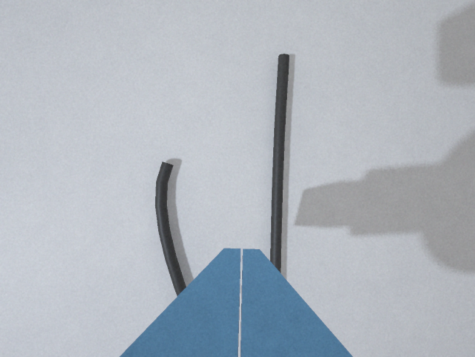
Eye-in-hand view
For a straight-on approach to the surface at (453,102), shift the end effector 126 mm right and 54 mm up.
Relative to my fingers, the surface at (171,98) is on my left.
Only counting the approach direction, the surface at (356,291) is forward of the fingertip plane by 44 mm.
